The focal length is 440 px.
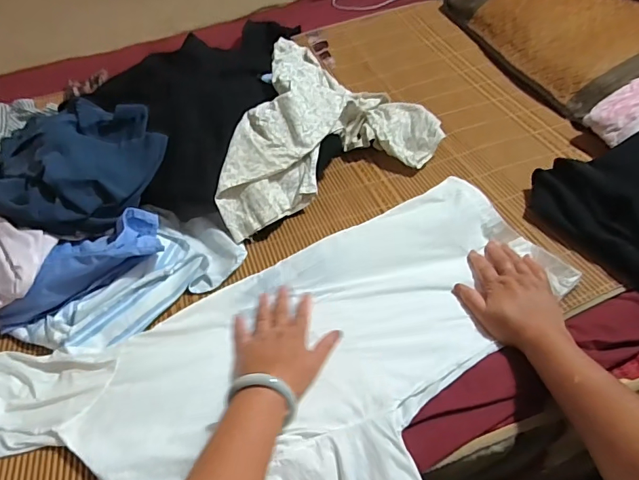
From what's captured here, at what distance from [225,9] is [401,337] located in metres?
1.253

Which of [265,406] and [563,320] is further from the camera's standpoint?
[563,320]

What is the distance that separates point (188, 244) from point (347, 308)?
0.263m

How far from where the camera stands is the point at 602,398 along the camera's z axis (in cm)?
40.1

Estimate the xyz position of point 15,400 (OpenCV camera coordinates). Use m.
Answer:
(-0.366, 0.195, 0.528)

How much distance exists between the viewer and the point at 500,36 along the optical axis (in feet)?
3.430

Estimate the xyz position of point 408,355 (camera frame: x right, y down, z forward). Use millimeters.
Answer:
(109, 142, 538)

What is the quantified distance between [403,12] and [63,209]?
99.9cm

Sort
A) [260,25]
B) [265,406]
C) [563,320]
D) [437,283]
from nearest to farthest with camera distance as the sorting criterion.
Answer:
1. [265,406]
2. [563,320]
3. [437,283]
4. [260,25]

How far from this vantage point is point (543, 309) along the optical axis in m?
0.536

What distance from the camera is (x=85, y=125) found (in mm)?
709

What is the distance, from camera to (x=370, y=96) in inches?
36.26

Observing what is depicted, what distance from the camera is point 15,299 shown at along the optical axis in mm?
581

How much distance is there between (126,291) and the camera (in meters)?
0.605

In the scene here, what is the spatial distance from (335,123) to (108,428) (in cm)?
57.0

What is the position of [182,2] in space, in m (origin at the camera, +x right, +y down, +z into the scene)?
(-0.445, -0.769, 1.493)

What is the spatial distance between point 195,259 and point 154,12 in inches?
46.14

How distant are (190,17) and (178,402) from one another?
127.0 centimetres

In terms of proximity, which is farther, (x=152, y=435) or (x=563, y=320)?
(x=563, y=320)

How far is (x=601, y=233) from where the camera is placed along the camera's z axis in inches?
23.62

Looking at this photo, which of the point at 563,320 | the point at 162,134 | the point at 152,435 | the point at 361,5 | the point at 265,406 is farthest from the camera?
the point at 361,5

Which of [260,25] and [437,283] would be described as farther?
[260,25]

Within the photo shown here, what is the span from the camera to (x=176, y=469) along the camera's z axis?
449mm
